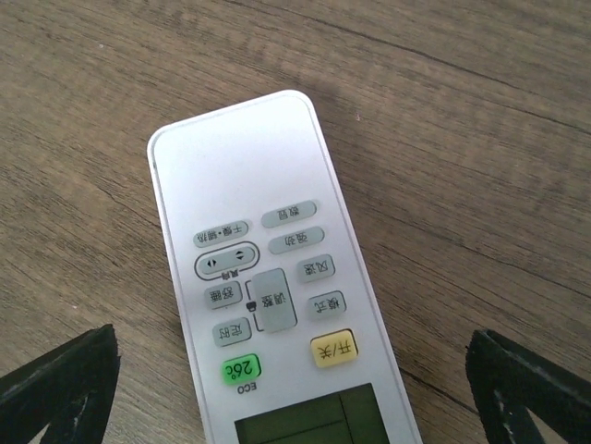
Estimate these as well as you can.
(1) Find the gripper displacement, left-right and up-down in the camera view, that aligns it with the remote at (292, 360). Use inches. Leave out the unit. Positive means right and down.
Solution: -0.1, 0.1
(2) i need the depth for the remote at (292, 360)
Use inches. Leave out the unit.
Solution: 3.8
